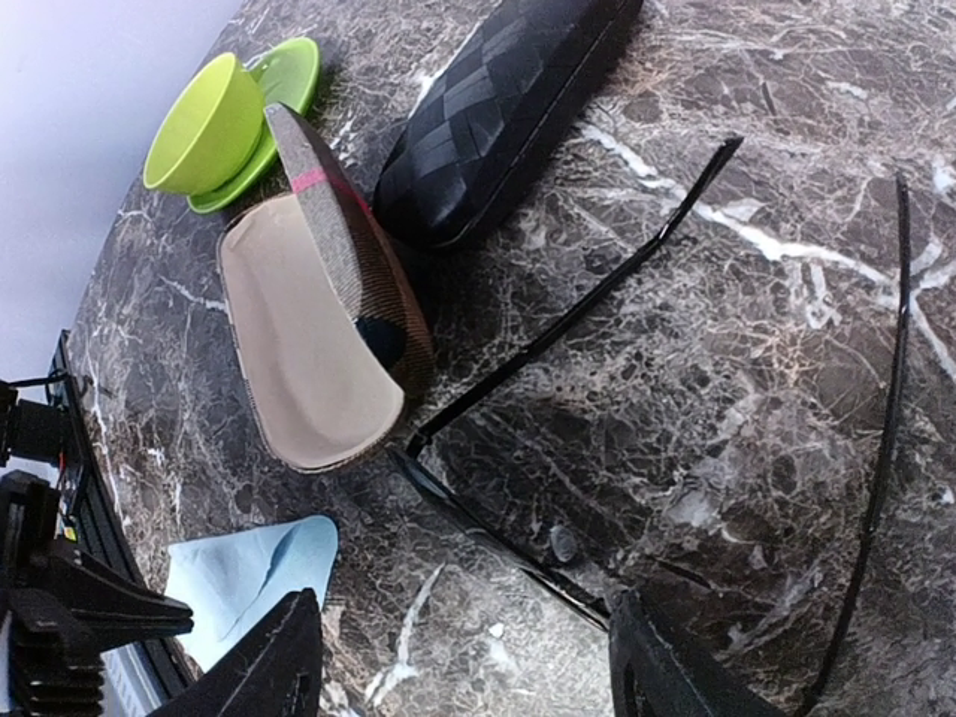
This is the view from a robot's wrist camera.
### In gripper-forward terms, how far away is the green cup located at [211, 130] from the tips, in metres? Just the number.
0.246

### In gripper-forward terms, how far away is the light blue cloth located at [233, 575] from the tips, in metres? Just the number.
0.101

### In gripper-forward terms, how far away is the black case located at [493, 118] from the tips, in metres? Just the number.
0.122

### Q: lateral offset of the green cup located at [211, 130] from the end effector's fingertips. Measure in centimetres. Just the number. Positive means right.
-16.0

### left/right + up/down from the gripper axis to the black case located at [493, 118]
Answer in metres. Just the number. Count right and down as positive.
0.009, -0.092

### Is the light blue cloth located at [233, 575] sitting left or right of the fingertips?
left

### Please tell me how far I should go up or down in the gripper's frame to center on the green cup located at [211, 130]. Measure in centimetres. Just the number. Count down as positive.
-10.0

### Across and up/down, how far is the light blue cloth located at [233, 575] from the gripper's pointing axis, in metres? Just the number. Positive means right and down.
-0.122, 0.116

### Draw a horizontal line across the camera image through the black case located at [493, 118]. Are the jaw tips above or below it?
below

